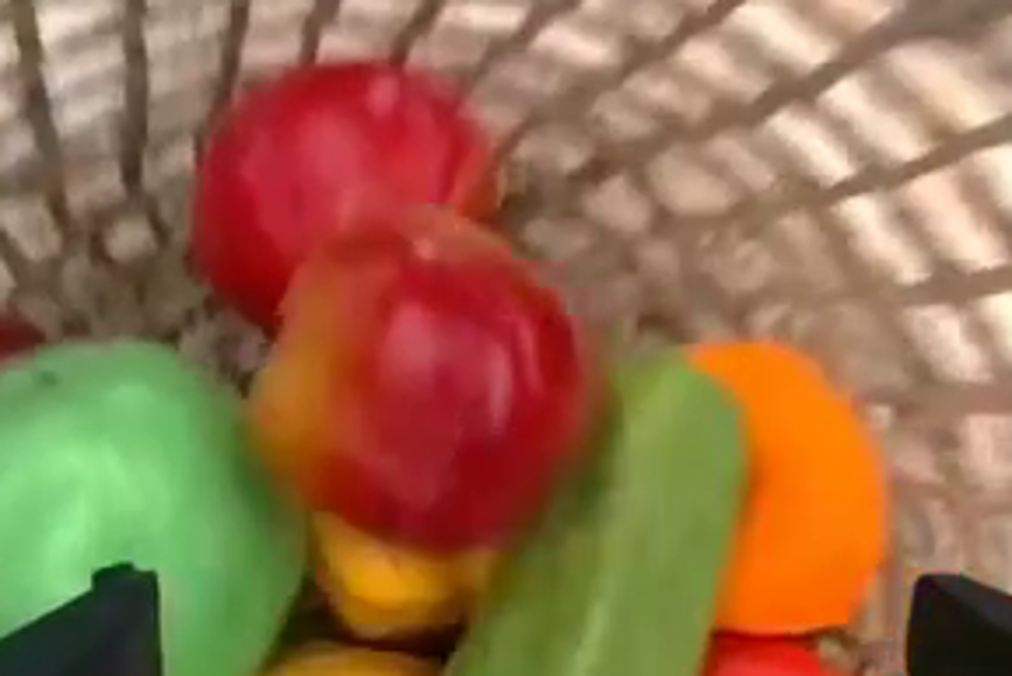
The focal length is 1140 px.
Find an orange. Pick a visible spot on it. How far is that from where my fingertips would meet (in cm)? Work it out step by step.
Where the fingertips would meet: at (556, 612), depth ≈ 10.9 cm
Orange: at (807, 485), depth ≈ 25.2 cm
Forward = object depth - fingertip depth = 25.2 - 10.9 = 14.3 cm
Right of the fingertips ≈ 7.0 cm
Down from the fingertips ≈ -0.4 cm
Distance = √(forward² + right² + down²) = √(14.3² + 7.0² + (-0.4)²) = 15.9 cm
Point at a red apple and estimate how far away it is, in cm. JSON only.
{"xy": [425, 383], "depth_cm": 18.7}
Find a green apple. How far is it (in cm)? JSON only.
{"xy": [85, 506], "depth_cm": 21.0}
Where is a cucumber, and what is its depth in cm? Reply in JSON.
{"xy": [569, 674], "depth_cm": 20.4}
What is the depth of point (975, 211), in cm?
24.8
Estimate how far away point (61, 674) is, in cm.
8.2
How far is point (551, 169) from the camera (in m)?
0.332
